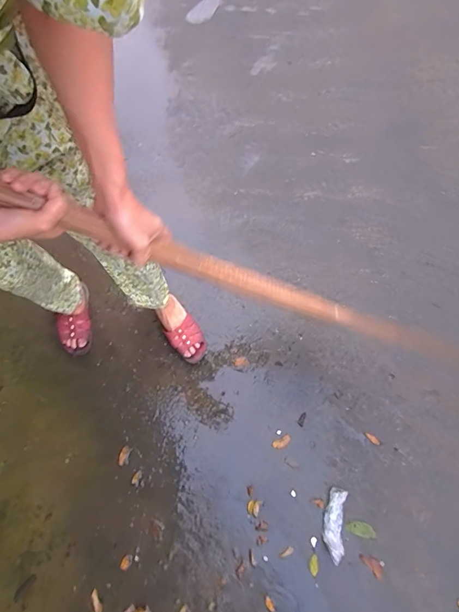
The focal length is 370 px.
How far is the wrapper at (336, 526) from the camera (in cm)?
101.9
